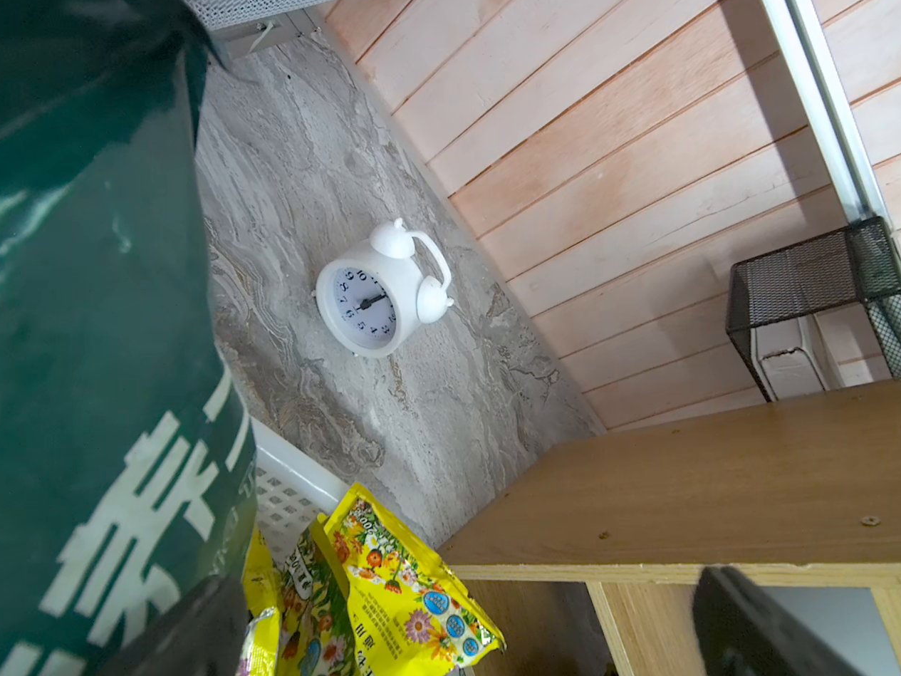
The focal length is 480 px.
Estimate how much forward motion is left before the fingertips come level with the white alarm clock. [metres] Format: JSON

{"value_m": 0.290}

In the left-right direction, how far is the white alarm clock from the fingers (metres)? Format: JSON Positive means right.

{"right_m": -0.078}

